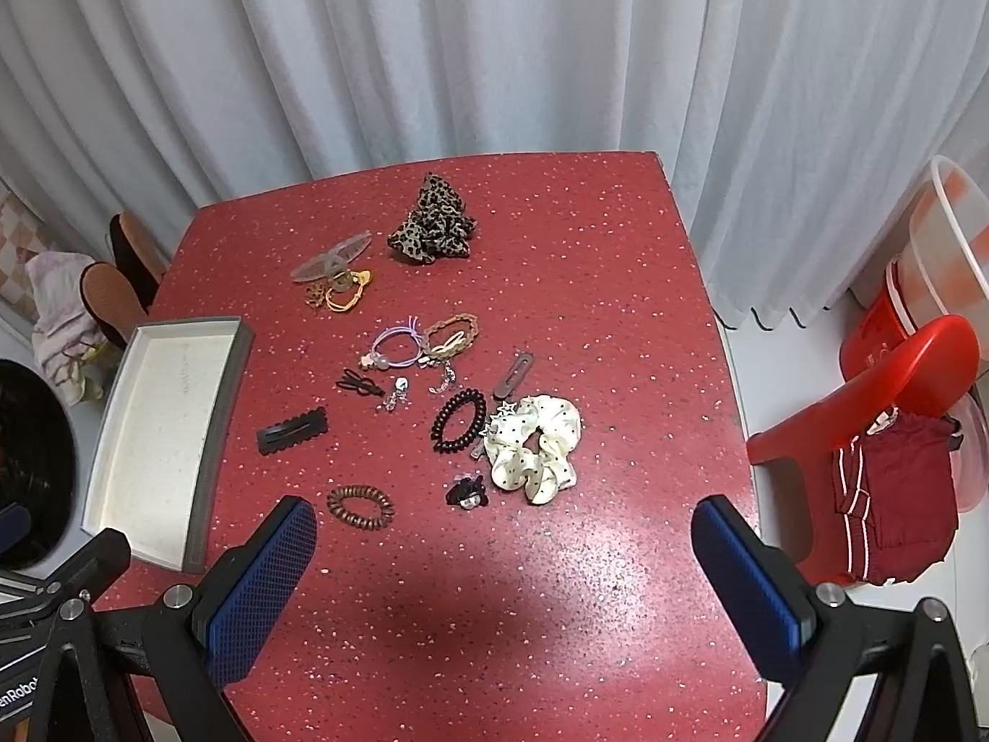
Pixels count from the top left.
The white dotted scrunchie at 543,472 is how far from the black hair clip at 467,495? 67 millimeters
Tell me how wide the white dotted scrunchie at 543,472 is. 70 millimeters
